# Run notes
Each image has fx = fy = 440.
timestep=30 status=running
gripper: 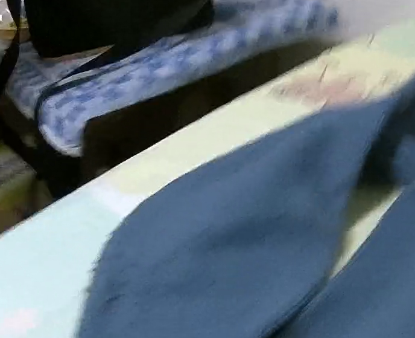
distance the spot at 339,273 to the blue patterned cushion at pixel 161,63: 14 inches
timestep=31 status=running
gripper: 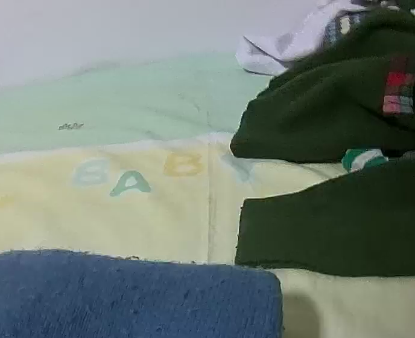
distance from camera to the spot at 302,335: 8 inches
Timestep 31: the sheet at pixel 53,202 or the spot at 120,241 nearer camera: the spot at 120,241
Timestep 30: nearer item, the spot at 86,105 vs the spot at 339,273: the spot at 339,273
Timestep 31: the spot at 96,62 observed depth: 24 inches
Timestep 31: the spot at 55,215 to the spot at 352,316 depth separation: 5 inches
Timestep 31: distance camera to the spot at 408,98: 12 inches
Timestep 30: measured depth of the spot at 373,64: 16 inches
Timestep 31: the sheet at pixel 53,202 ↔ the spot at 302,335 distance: 9 inches
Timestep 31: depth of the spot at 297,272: 10 inches
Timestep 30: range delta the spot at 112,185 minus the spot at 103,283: 5 inches
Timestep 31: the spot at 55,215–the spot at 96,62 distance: 13 inches
